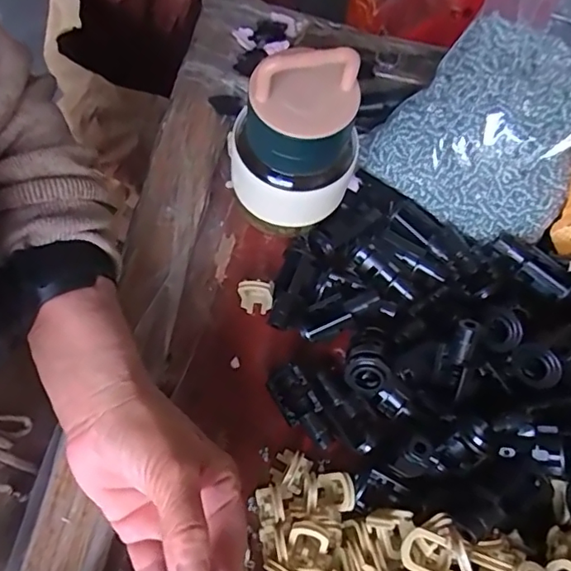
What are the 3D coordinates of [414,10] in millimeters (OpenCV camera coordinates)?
(160, -342, 688)

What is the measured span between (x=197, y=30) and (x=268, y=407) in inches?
11.77

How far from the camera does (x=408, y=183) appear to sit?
1.193 feet

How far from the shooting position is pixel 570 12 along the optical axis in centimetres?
32.1

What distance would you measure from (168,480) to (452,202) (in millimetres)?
243

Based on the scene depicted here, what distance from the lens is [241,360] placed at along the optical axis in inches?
13.62

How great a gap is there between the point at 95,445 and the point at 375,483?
163 mm

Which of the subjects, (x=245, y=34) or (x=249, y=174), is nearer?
(x=249, y=174)

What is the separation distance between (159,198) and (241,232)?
0.201 ft

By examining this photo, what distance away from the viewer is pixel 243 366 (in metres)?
0.345

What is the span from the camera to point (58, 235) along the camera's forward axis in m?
0.276

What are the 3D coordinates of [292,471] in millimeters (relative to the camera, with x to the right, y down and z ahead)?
(4, 107, 308)

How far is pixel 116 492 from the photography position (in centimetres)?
25.8

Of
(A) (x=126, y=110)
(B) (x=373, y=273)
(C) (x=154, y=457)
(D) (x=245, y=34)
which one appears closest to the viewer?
(C) (x=154, y=457)

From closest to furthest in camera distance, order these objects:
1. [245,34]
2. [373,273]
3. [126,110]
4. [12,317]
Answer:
[12,317] < [373,273] < [245,34] < [126,110]

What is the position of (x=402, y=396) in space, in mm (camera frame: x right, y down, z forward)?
(69, 66, 325)

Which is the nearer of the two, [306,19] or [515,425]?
[515,425]

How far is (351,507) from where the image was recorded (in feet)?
0.988

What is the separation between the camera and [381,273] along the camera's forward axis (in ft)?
1.179

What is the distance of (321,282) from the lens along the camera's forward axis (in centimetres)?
35.5

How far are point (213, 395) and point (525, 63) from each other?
27.7 centimetres

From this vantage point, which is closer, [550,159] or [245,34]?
[550,159]

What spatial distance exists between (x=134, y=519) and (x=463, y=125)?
28.5 centimetres
